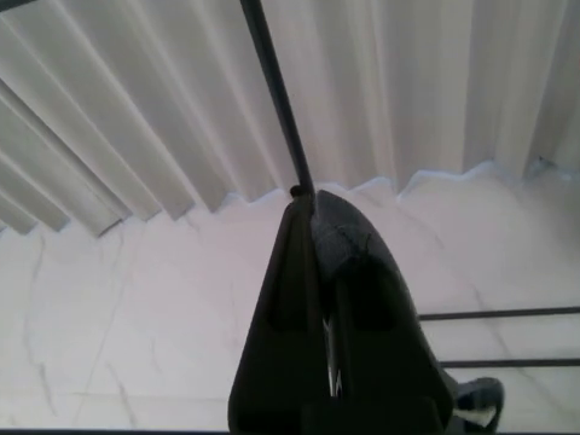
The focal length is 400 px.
(1) Depth reading at pixel column 131, row 27? Roughly is fine. Don't use digits.
Solution: One hundred thirteen centimetres.
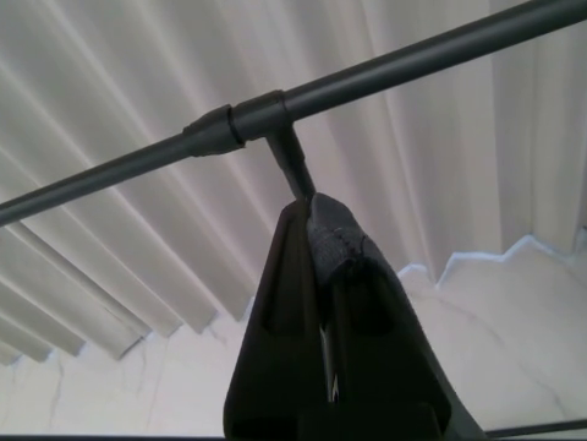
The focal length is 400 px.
(2) Depth reading at pixel column 389, row 99? Roughly is fine. Don't use digits.
Solution: Ninety-eight centimetres.
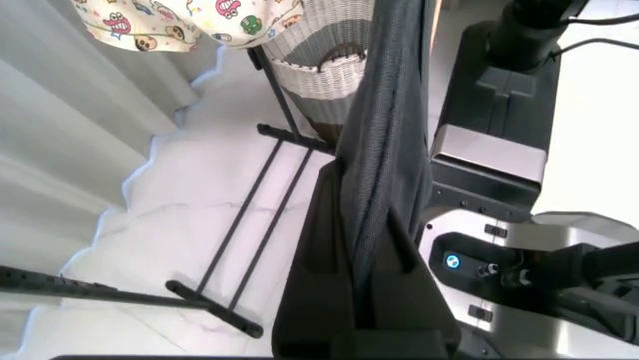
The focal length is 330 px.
(3) Depth reading at pixel column 598, row 51? Roughly is fine. Don't use digits.
Solution: One hundred fifteen centimetres.
